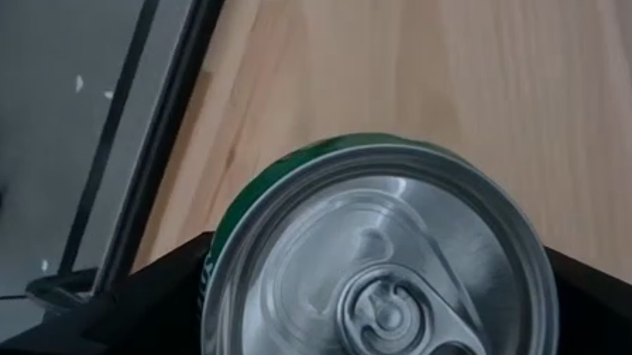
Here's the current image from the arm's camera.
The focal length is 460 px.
Input: distance from camera to the spot at 265,73?
Output: 399 mm.
Input: If you measured straight from the spot at 498,41 to the spot at 539,23 with a ruler, what would you get?
Output: 25 mm.
Input: Taking 470 mm as the threshold, is the spot at 498,41 beyond it from the camera? (yes/no)
Output: No.
Input: From the camera's point of view, which is nearer: the spot at 72,147 or the spot at 603,102?
Output: The spot at 603,102.
Input: Is the spot at 445,52 more than 560 mm from where the picture was taken? (yes/no)
Output: No.
Input: does the spot at 539,23 exceed 500 mm in distance from the camera
(yes/no)
Output: No.
Input: Is the spot at 397,348 at less than 100 mm from the camera? (yes/no)
Output: Yes.
